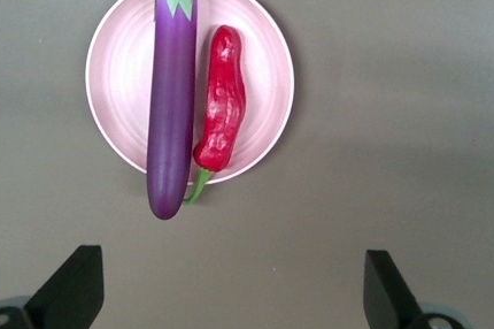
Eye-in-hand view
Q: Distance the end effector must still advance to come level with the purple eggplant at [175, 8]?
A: around 0.220 m
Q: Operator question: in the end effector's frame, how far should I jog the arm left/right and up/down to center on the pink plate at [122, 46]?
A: 0.126 m to the left; 0.096 m up
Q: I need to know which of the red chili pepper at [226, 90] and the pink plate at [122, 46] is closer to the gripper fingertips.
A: the red chili pepper
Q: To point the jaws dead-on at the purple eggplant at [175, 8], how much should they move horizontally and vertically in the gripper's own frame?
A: 0.063 m to the left; 0.125 m up
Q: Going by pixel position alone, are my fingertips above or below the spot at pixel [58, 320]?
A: above
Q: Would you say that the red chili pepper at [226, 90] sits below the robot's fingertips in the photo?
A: no
